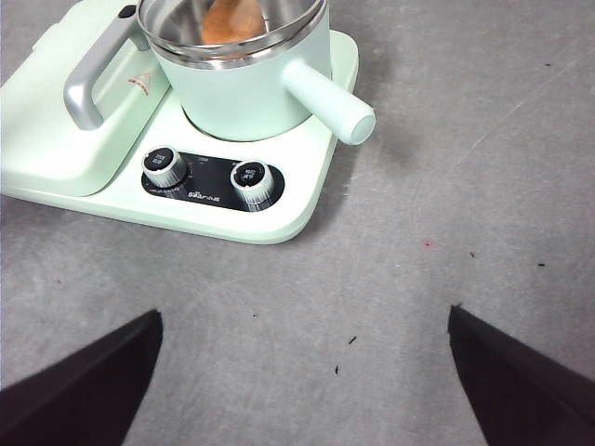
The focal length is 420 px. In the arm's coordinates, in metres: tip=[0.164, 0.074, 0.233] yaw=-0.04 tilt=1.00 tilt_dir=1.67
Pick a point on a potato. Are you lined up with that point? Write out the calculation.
Potato: pixel (232, 20)
Where the gripper would land if it went straight down: (370, 437)
Gap right in the image ~ -0.076 m
Gap up in the image ~ 0.292 m
Image right, in the arm's axes = (cos(yaw), sin(yaw)) = (cos(-0.04), sin(-0.04)) = (0.999, -0.040)
Image up, in the arm's axes = (-sin(yaw), cos(yaw)) = (0.040, 0.999)
Move = gap right * image right + gap up * image up = -0.076 * (0.999, -0.040) + 0.292 * (0.040, 0.999) = (-0.064, 0.295) m
New position = tip + move = (0.164, 0.074) + (-0.064, 0.295) = (0.100, 0.369) m
Distance to move = sqrt((-0.064)**2 + 0.295**2) = 0.302 m
Lined up (within 0.02 m)? 0.302 >= 0.02, so no
